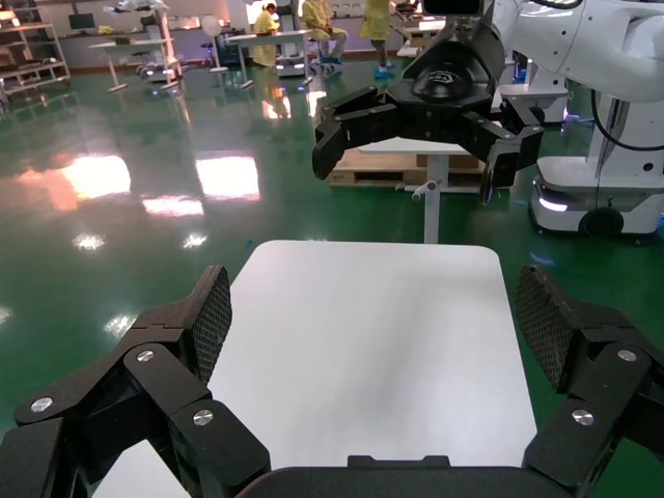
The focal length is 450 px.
Less than 2.9 metres between the lens and pixel (84, 177)?
no
Less than 2 metres between the lens and pixel (450, 204)?
no
Less than 4 metres between the lens and pixel (596, 187)?
yes
